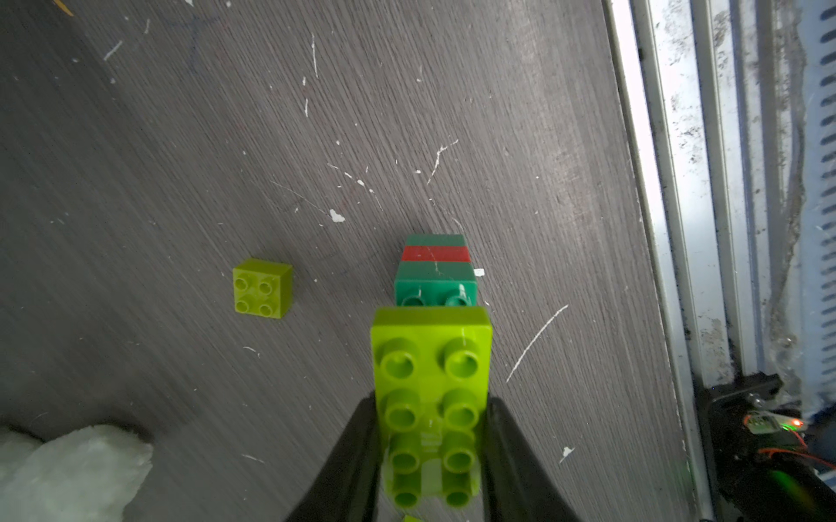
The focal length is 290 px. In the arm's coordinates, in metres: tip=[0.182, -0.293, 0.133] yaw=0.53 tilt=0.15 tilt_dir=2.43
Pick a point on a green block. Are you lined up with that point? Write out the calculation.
Green block: pixel (262, 279)
Spot straight below the gripper: (426, 416)
Offset right in the picture ≈ -0.115 m
Offset up in the picture ≈ 0.000 m
Picture right, in the arm's axes = (cos(yaw), sin(yaw)) = (cos(0.53), sin(0.53)) = (0.863, 0.506)
Picture up, in the arm's axes = (-sin(yaw), cos(yaw)) = (-0.506, 0.863)
Move = offset right × picture right + offset up × picture up = -0.115 × (0.863, 0.506) + 0.000 × (-0.506, 0.863) = (-0.099, -0.058) m
New position = tip + move = (0.182, -0.293) + (-0.099, -0.058) = (0.083, -0.351) m
Length of the move = √((-0.099)² + (-0.058)²) = 0.115 m
Lined up (within 0.02 m)? 0.115 ≥ 0.02, so no
